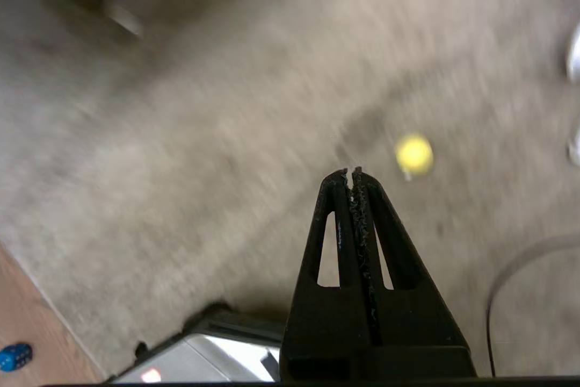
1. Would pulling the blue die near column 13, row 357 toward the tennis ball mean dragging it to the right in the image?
yes
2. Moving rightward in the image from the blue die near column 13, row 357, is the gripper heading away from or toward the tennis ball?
toward
